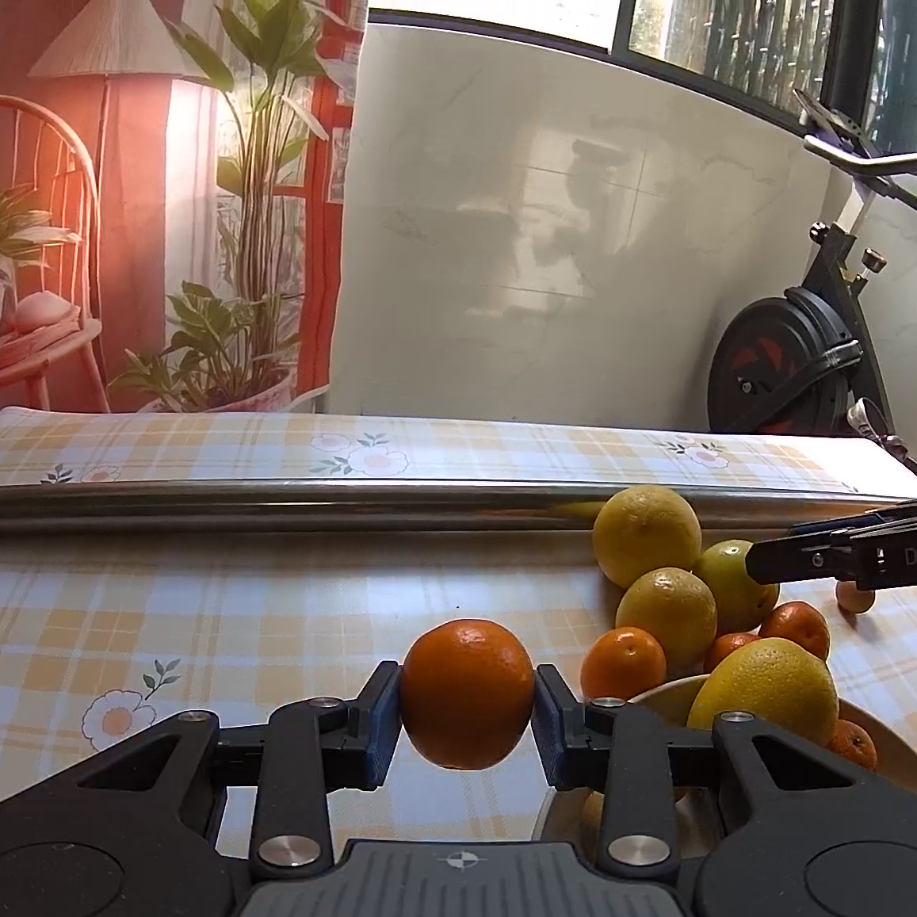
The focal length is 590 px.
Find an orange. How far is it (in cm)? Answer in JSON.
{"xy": [468, 670], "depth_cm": 13.1}
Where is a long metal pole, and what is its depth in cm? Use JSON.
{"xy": [190, 506], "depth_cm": 27.6}
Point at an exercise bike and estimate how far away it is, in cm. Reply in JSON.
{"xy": [793, 363], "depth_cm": 113.3}
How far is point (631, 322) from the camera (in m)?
1.433
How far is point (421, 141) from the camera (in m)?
1.068
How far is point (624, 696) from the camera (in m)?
0.214
